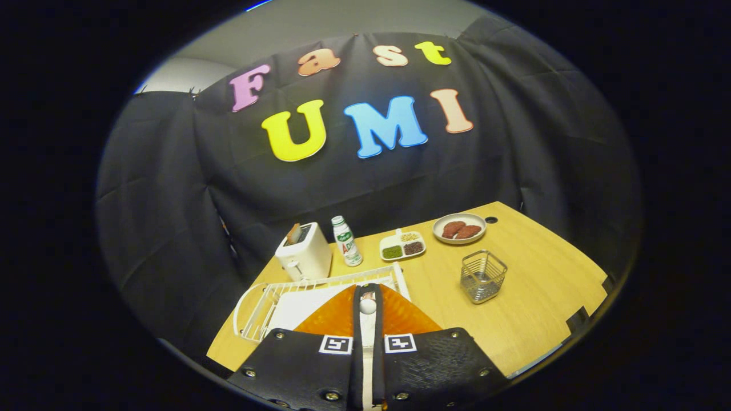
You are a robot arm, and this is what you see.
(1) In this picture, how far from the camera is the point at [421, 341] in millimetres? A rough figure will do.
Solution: 61 millimeters
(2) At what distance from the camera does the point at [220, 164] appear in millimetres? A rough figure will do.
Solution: 724 millimeters
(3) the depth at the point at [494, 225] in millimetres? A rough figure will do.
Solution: 574 millimeters
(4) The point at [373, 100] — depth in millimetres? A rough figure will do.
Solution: 735 millimeters
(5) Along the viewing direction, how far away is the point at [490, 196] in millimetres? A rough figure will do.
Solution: 892 millimeters
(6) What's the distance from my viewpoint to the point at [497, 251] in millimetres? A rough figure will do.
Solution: 440 millimeters
